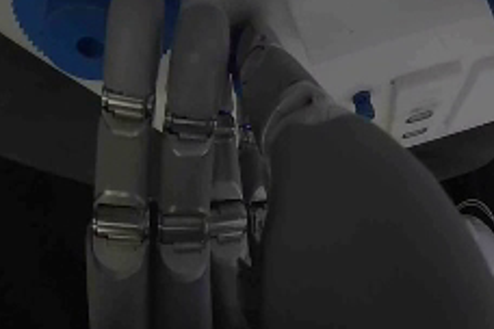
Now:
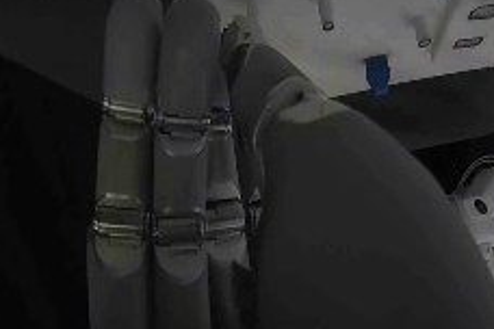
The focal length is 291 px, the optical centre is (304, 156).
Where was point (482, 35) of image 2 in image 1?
[424, 126]
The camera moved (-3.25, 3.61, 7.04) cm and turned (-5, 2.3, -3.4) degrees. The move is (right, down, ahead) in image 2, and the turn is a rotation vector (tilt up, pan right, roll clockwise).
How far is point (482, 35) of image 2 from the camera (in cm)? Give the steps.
Same point in image 1: (424, 126)
Lens distortion: too large to triangulate
Depth by eye: about 19.5 cm
